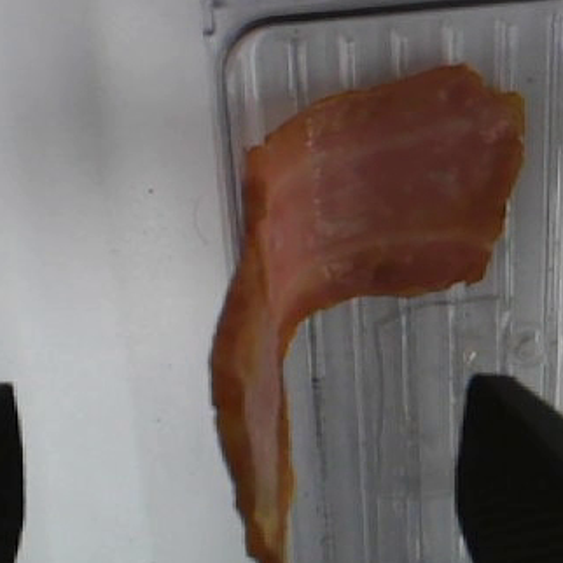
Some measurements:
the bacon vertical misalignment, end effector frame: Up: 10 millimetres.
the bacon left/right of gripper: Right.
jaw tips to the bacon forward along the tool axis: 75 millimetres.
